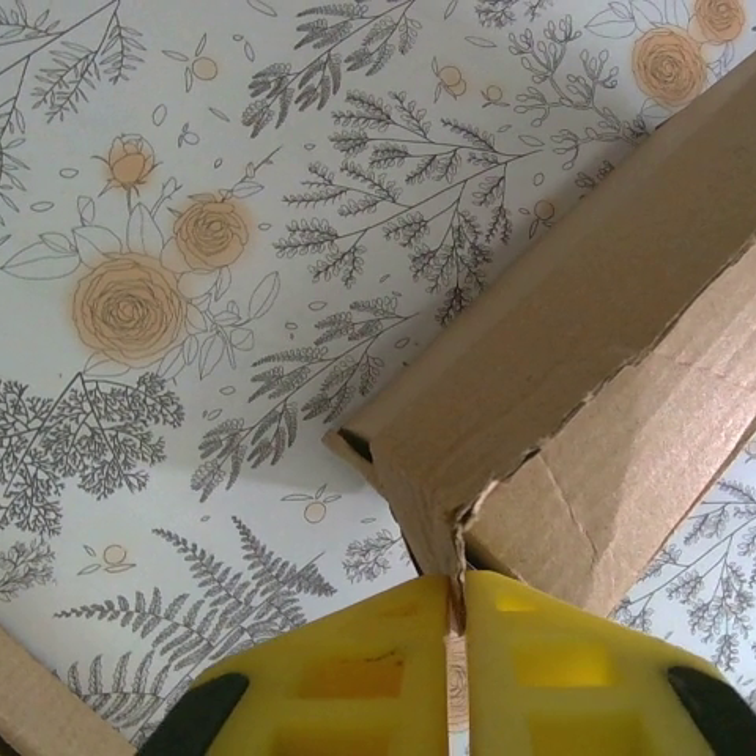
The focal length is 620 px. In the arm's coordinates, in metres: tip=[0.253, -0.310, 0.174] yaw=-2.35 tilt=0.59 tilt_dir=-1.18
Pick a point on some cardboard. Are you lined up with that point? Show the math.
Cardboard: pixel (5, 707)
Going straight down, the gripper lands at: (356, 498)
Error right in the image ~ -0.109 m
Error up in the image ~ -0.055 m
Image right, in the arm's axes = (cos(yaw), sin(yaw)) = (cos(-2.35), sin(-2.35)) = (-0.703, -0.711)
Image up, in the arm's axes = (-sin(yaw), cos(yaw)) = (0.711, -0.703)
Move = error right * image right + error up * image up = -0.109 * (-0.703, -0.711) + (-0.055) * (0.711, -0.703) = (0.038, 0.116) m
Target = tip + move = (0.253, -0.310) + (0.038, 0.116) = (0.291, -0.194) m
Distance to move = sqrt(0.038**2 + 0.116**2) = 0.122 m
Lined up (within 0.02 m)? 0.122 >= 0.02, so no
